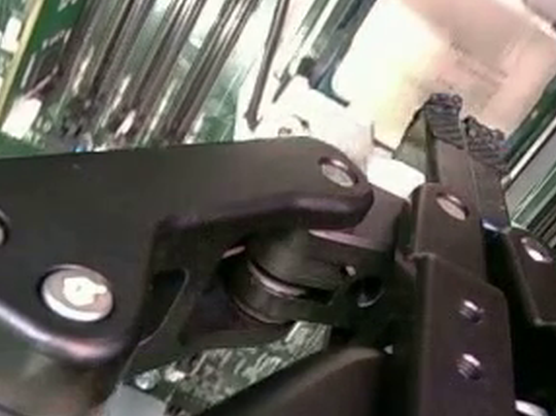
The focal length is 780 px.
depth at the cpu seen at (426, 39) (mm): 168
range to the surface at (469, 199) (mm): 130
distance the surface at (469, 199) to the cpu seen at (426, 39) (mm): 52
